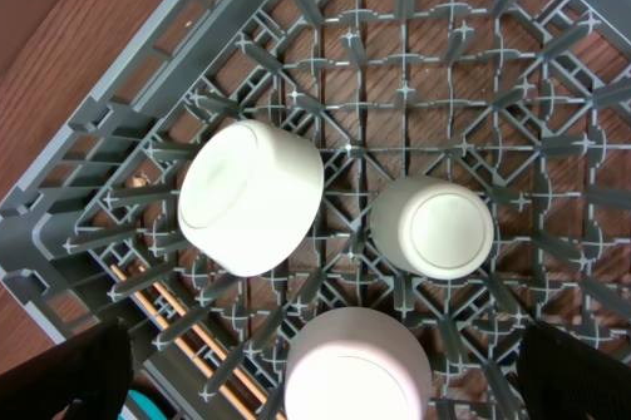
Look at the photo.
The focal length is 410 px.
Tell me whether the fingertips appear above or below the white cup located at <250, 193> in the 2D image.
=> below
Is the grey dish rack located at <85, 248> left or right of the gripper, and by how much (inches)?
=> left by 8.6 in
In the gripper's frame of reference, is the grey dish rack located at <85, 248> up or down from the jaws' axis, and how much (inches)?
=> down by 5.1 in
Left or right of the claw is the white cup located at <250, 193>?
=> left
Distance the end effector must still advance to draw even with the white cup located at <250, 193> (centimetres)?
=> 16.6 cm
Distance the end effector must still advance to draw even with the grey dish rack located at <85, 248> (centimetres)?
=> 24.2 cm
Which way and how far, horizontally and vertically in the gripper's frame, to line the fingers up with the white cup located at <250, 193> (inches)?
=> left by 1.9 in, then down by 1.5 in
